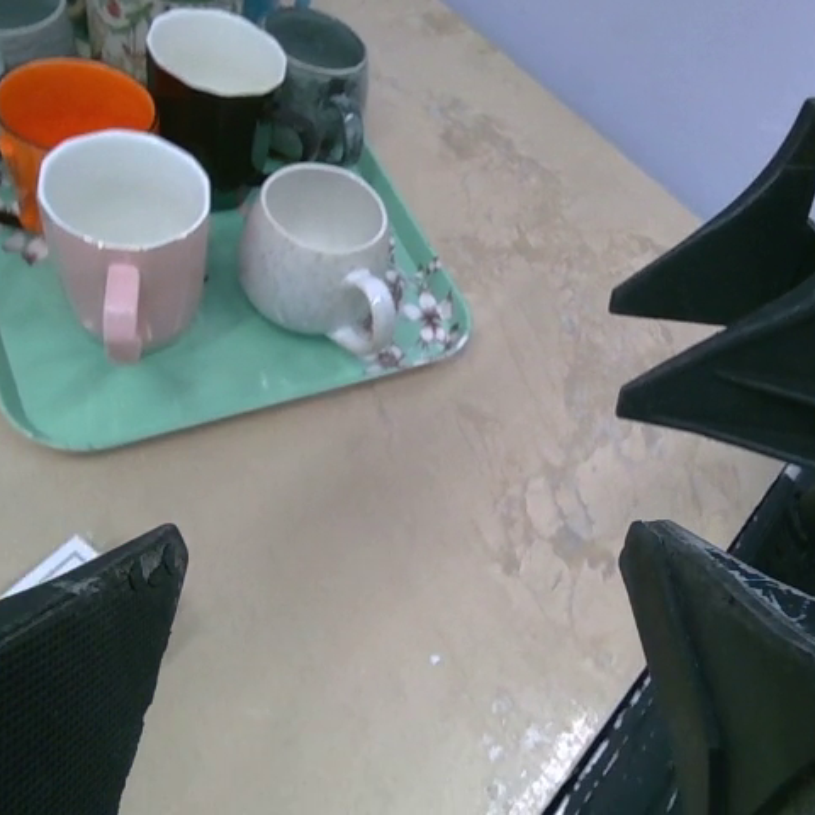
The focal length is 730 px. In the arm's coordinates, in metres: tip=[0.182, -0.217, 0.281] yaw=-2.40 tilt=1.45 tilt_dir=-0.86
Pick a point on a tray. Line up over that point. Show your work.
Tray: pixel (84, 403)
Where the gripper would land: (270, 767)
Offset right in the image ≈ -0.135 m
Offset up in the image ≈ 0.184 m
Image right, in the arm's axes = (cos(yaw), sin(yaw)) = (cos(-2.40), sin(-2.40)) = (-0.737, -0.675)
Image up, in the arm's axes = (-sin(yaw), cos(yaw)) = (0.675, -0.737)
Move = offset right * image right + offset up * image up = -0.135 * (-0.737, -0.675) + 0.184 * (0.675, -0.737) = (0.224, -0.044) m
Target = tip + move = (0.182, -0.217) + (0.224, -0.044) = (0.406, -0.261) m
Distance to move = sqrt(0.224^2 + (-0.044)^2) = 0.228 m
Lined up already (within 0.02 m)? 0.228 >= 0.02, so no
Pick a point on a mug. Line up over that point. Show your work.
Mug: pixel (124, 191)
Where the gripper would land: (270, 767)
Offset right in the image ≈ -0.130 m
Offset up in the image ≈ 0.264 m
Image right, in the arm's axes = (cos(yaw), sin(yaw)) = (cos(-2.40), sin(-2.40)) = (-0.737, -0.675)
Image up, in the arm's axes = (-sin(yaw), cos(yaw)) = (0.675, -0.737)
Move = offset right * image right + offset up * image up = -0.130 * (-0.737, -0.675) + 0.264 * (0.675, -0.737) = (0.274, -0.107) m
Target = tip + move = (0.182, -0.217) + (0.274, -0.107) = (0.456, -0.324) m
Distance to move = sqrt(0.274^2 + (-0.107)^2) = 0.294 m
Lined up already (within 0.02 m)? 0.294 >= 0.02, so no
